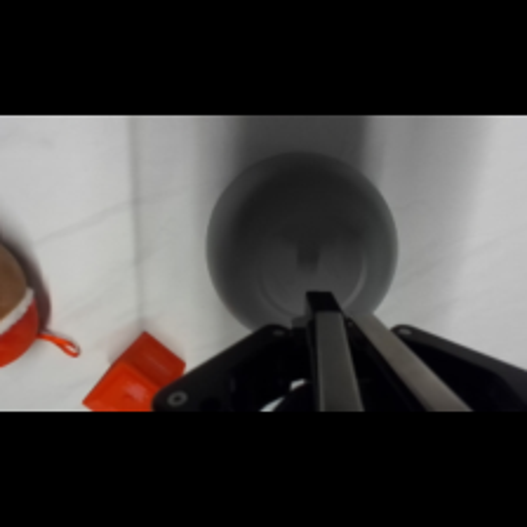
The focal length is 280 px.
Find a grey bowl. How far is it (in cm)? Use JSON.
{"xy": [292, 227], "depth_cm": 20.9}
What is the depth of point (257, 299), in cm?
22.0
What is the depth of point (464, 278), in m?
0.292
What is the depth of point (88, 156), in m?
0.246
